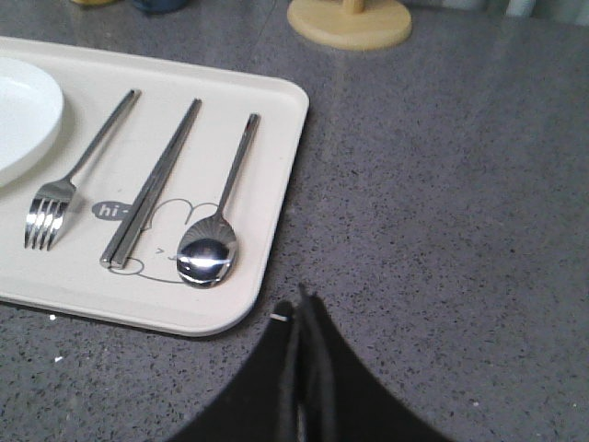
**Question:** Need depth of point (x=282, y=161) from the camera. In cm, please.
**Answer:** 36.2 cm

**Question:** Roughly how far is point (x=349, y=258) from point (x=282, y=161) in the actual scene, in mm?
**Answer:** 104 mm

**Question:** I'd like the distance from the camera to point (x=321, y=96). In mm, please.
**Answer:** 439 mm

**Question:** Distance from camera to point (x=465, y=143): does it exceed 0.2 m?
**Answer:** yes

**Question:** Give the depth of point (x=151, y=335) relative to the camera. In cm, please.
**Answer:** 25.3 cm

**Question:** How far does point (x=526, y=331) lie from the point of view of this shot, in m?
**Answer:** 0.270 m

